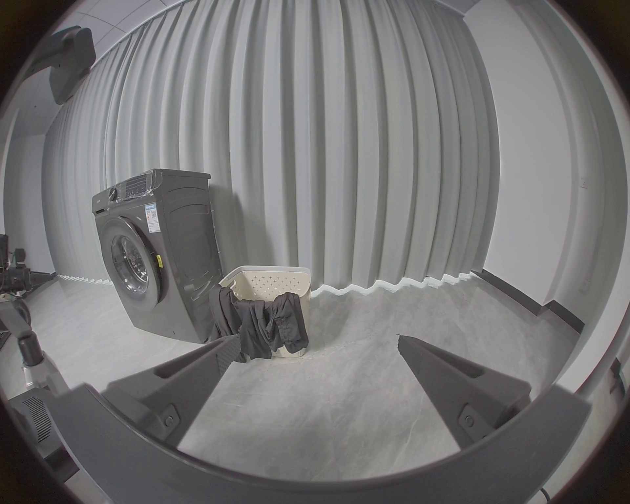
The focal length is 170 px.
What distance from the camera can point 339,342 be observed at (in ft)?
2.582

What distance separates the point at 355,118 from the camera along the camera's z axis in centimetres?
89.0

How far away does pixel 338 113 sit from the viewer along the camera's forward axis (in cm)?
85.3

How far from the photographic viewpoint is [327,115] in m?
0.893

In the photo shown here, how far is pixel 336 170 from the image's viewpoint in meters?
0.979

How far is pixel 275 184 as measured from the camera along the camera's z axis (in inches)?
38.74

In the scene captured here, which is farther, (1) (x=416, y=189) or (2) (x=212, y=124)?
(1) (x=416, y=189)

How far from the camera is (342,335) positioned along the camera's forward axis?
829mm

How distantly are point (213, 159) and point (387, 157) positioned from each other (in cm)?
110.6

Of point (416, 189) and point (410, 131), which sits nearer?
point (410, 131)

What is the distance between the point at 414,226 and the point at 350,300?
71.1 cm

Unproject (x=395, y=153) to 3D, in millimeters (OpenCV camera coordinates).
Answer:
(523, -646, 970)

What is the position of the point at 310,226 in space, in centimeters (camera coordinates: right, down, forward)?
(-3.0, -15.8, 105.1)

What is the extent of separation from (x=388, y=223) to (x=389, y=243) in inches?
5.72

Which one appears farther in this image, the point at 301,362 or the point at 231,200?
the point at 231,200

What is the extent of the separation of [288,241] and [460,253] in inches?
56.24

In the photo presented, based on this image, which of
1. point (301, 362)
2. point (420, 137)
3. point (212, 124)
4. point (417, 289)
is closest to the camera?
point (301, 362)

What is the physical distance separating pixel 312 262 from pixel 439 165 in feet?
3.657

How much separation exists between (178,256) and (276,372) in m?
0.646

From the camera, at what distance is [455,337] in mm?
709

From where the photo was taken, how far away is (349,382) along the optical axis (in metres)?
0.576

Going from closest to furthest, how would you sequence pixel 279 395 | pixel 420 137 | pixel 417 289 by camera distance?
pixel 279 395 → pixel 420 137 → pixel 417 289

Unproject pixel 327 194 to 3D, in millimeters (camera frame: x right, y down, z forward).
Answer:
(74, -366, 1065)
